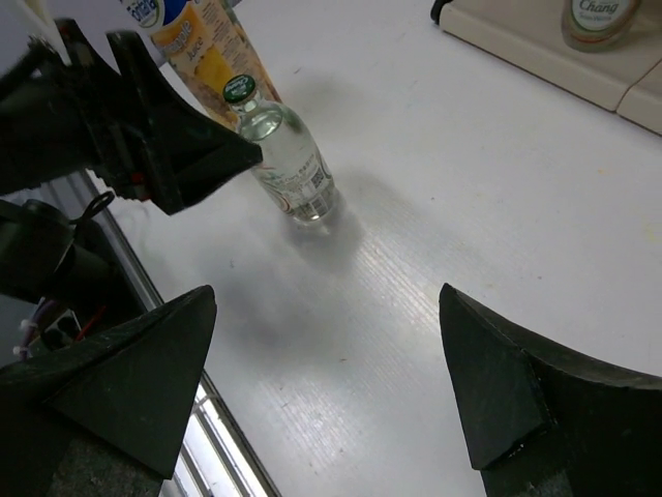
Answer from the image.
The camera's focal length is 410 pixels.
Prompt: Would the gripped bottle located at (293,173) remain out ahead of the end effector after it moves 30 cm forward? (yes/no)
Response: No.

Prompt: What lateral correction lines the TCP up with the gripped bottle located at (293,173)? Reply in plain English.
Response: The lateral shift required before the jaws line up with the gripped bottle located at (293,173) is 3.7 cm to the left.

